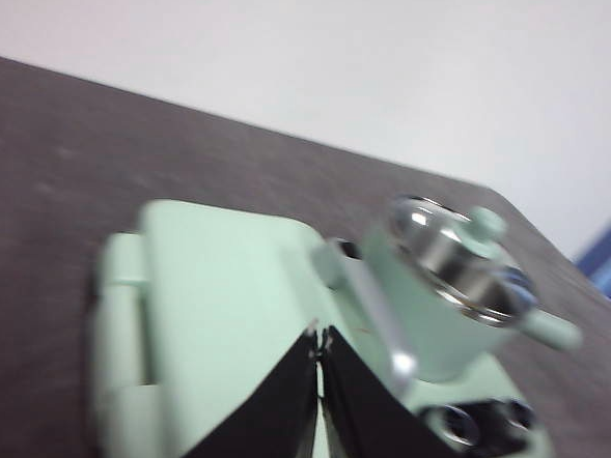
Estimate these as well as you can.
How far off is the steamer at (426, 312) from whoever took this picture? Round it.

About 36 centimeters

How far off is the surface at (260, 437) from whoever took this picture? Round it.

About 7 centimeters

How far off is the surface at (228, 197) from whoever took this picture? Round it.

About 59 centimeters

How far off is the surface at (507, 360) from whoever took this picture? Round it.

About 59 centimeters

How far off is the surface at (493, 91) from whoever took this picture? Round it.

About 94 centimeters

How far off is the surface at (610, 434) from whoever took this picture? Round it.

About 56 centimeters

